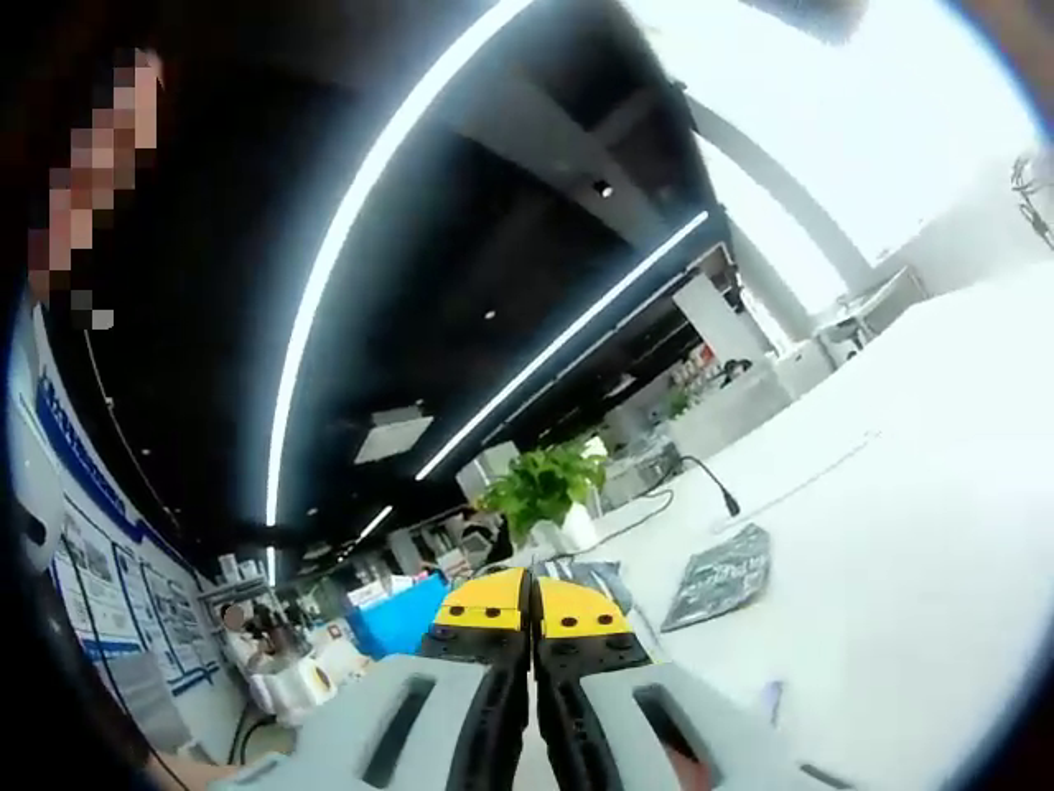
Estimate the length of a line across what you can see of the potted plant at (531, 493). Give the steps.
True size ~ 27.0 cm
Opposite edges: (487, 490), (586, 498)
Size in the image = sqrt((586 - 487)**2 + (498 - 490)**2) = 99 px
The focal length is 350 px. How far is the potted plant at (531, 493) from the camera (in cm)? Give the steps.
Distance = focal length * true size / size in the image = 350 * 27.0 / 99 = 95.5 cm
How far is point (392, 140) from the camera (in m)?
1.184
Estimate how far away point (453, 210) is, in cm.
208.9
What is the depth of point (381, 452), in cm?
423.0
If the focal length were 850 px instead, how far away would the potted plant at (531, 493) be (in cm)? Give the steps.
Distance = focal length * true size / size in the image = 850 * 27.0 / 99 = 231.8 cm
